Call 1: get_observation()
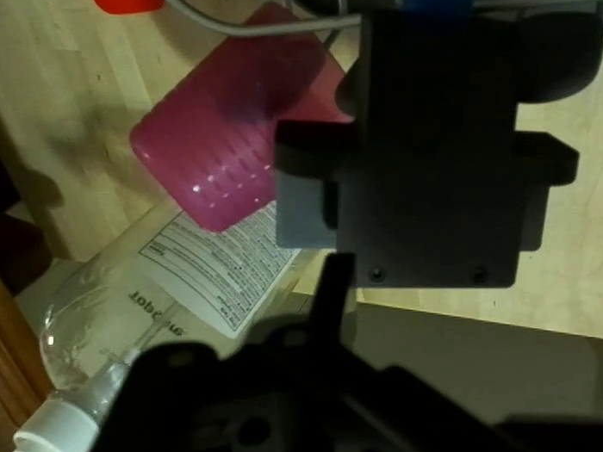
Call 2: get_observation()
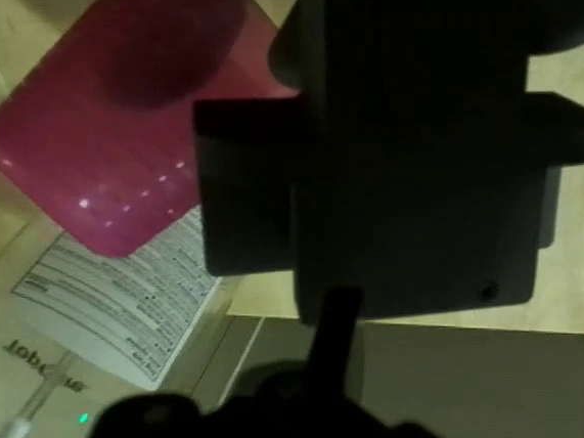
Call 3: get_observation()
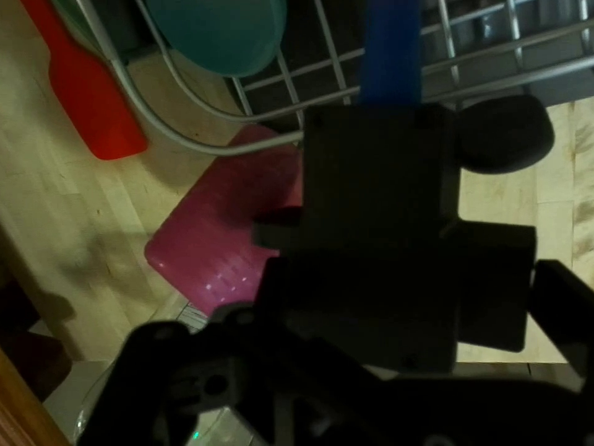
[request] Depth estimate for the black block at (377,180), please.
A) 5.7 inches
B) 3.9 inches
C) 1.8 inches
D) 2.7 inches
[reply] A
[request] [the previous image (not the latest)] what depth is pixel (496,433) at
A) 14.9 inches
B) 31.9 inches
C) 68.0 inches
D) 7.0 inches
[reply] B
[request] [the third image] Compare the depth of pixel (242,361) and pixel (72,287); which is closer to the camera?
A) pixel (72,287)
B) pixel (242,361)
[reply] B
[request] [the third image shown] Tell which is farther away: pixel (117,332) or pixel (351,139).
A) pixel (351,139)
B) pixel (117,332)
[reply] B
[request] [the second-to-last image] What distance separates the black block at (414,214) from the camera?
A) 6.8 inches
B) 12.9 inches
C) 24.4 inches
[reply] A
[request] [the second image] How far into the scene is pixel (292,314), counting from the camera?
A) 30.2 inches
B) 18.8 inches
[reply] B
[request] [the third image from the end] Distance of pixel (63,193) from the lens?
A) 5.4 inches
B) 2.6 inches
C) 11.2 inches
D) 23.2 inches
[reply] D
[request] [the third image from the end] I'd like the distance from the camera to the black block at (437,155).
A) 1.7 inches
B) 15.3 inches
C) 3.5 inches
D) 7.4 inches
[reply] D
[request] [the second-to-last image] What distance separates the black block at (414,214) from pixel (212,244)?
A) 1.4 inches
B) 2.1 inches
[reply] B
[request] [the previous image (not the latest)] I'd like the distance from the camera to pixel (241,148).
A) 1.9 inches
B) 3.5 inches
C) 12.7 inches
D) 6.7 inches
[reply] D
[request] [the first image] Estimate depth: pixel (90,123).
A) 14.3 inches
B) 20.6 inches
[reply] B
